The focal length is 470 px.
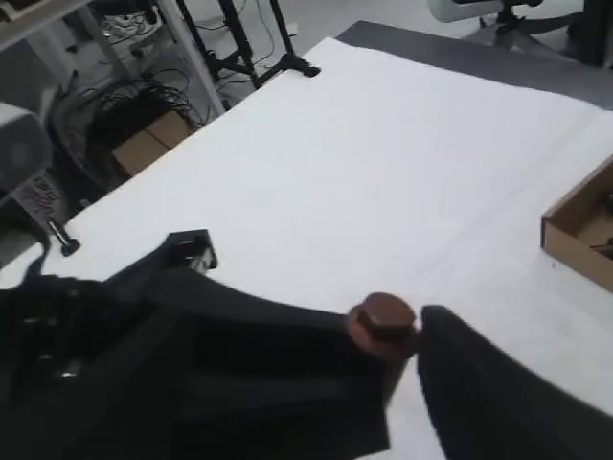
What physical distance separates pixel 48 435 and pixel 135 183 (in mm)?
576

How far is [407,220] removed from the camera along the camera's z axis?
1.445ft

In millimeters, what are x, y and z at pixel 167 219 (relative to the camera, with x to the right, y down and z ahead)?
(-163, 12, 540)

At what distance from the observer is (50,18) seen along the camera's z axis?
137.0 centimetres

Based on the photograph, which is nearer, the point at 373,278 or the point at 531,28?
the point at 373,278

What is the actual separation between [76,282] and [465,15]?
1.559 metres

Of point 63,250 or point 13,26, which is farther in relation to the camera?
point 13,26

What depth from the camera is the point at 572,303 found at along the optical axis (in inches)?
13.56

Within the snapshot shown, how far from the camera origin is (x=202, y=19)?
2.852 meters

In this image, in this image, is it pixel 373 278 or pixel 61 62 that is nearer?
pixel 373 278

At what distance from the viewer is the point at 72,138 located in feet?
6.886

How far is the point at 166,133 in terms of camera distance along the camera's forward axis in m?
1.866

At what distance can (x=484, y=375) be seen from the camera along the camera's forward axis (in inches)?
3.21

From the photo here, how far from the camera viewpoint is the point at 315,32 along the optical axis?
242.8 centimetres

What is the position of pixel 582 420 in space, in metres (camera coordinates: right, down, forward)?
(0.039, 0.030, 0.067)

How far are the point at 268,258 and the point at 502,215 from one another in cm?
21.8

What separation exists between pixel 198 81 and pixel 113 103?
555 mm

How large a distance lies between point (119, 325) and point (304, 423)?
0.231ft

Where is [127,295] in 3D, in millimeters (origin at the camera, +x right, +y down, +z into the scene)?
(-61, 29, 159)

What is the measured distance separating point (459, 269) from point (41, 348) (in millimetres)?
326

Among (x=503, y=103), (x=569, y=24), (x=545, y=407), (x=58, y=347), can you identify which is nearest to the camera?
(x=545, y=407)

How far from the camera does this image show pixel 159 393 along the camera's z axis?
0.293 feet

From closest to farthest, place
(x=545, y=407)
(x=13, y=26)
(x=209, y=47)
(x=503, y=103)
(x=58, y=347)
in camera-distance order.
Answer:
(x=545, y=407)
(x=58, y=347)
(x=503, y=103)
(x=13, y=26)
(x=209, y=47)
